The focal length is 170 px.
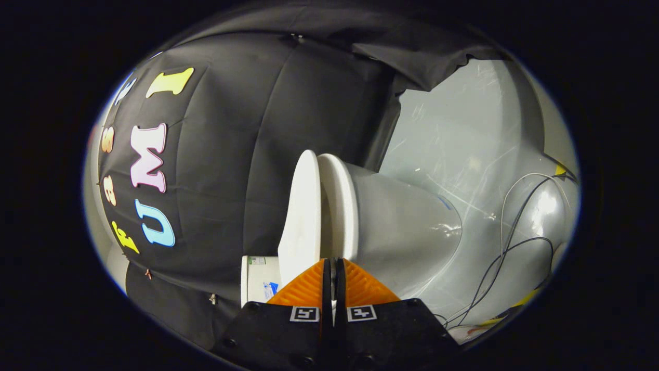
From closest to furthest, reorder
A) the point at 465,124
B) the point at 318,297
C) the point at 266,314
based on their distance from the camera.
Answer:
the point at 266,314 → the point at 318,297 → the point at 465,124

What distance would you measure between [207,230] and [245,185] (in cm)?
36.8

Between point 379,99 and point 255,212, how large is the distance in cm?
84.3

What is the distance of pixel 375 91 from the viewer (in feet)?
2.216

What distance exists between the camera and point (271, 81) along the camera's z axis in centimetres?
53.3

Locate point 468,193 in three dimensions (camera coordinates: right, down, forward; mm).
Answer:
(320, 17, 299)

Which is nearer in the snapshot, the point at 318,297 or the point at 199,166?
the point at 318,297

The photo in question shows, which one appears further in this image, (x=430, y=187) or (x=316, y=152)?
(x=316, y=152)

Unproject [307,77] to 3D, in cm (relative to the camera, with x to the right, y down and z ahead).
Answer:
(-9.3, -51.6, 56.8)

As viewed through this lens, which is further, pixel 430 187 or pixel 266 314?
pixel 430 187

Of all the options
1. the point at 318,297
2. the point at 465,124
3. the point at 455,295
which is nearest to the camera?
the point at 318,297

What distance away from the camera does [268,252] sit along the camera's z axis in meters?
0.831

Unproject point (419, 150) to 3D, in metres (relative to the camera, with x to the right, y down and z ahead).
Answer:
(0.282, -0.129, 0.474)

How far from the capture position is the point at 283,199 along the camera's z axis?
746mm

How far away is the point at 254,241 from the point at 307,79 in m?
0.904

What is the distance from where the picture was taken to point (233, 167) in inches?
24.65

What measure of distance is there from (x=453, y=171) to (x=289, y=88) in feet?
2.183

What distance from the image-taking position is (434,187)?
39.9 centimetres

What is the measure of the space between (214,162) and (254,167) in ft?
0.595

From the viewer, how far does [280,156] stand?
67.4 centimetres

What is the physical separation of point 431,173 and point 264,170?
61.4 centimetres

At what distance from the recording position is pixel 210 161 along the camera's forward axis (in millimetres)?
581

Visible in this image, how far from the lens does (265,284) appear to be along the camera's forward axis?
393 mm
